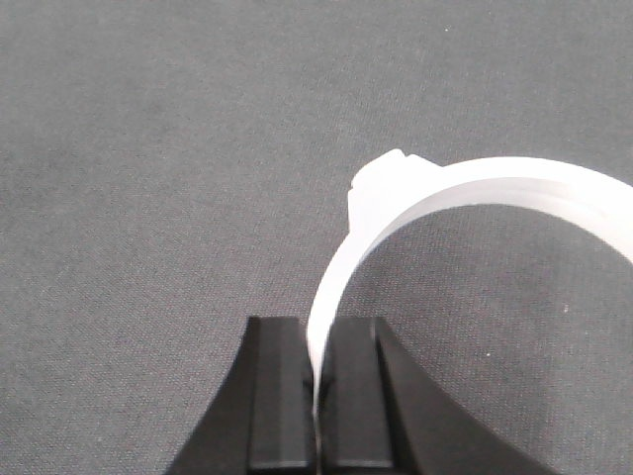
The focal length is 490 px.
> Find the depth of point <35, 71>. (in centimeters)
41.7 cm
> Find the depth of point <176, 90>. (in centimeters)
39.9 cm
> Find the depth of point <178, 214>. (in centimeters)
34.6 cm
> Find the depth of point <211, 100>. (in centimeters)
39.3 cm
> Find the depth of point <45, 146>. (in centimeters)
37.9 cm
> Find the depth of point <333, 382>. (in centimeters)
9.5 cm
